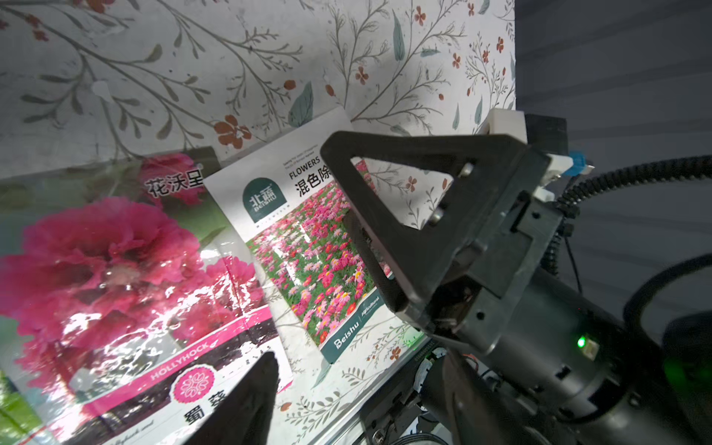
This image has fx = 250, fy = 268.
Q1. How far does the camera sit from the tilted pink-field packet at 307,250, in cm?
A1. I'd estimate 19.2 cm.

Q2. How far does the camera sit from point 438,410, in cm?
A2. I'd estimate 26.6 cm.

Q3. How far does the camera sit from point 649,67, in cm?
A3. I'd estimate 28.8 cm.

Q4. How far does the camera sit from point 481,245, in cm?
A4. I'd estimate 9.6 cm.

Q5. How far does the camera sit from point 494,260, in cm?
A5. I'd estimate 9.8 cm.

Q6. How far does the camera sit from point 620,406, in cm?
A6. I'd estimate 10.1 cm.

